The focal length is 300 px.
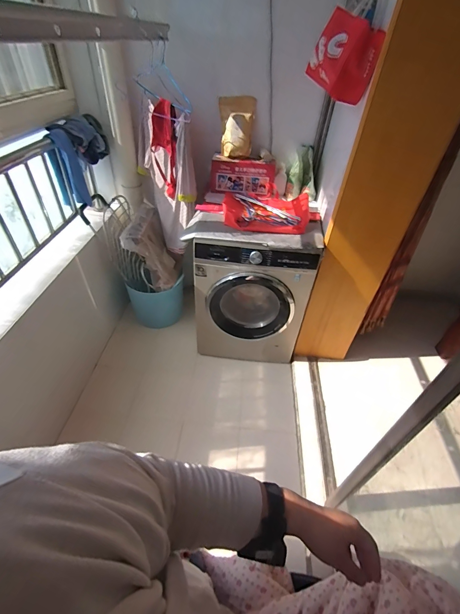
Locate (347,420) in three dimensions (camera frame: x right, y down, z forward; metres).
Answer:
(0.942, 0.904, 2.366)

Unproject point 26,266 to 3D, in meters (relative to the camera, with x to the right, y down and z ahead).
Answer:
(-0.865, -0.170, 1.256)

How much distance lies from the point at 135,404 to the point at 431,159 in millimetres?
1715

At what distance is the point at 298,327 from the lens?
1682 millimetres

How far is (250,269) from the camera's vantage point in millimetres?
1427

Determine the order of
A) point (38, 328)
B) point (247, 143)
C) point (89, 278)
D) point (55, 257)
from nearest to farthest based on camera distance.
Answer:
point (38, 328) → point (55, 257) → point (247, 143) → point (89, 278)

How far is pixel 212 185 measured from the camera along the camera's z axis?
1668 mm

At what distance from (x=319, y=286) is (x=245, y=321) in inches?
17.96

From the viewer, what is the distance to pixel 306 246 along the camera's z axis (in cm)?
132.6

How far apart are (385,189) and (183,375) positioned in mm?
1396

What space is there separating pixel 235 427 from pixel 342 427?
126.9 centimetres

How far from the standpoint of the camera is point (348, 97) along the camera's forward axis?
1059 millimetres

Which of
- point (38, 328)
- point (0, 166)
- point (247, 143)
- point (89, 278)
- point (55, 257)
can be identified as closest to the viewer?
point (0, 166)

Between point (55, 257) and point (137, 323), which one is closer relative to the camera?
point (55, 257)

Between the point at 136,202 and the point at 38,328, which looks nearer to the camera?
the point at 38,328

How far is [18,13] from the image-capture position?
0.511m

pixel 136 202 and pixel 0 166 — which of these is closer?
pixel 0 166

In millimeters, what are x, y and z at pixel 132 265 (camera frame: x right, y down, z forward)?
(-606, -256, 1846)

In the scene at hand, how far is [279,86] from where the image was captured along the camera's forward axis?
58.66 inches

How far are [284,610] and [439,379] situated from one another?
21.54 inches

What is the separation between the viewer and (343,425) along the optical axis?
2.396m

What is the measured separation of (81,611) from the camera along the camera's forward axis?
13.9 centimetres

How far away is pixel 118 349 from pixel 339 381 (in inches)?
69.14
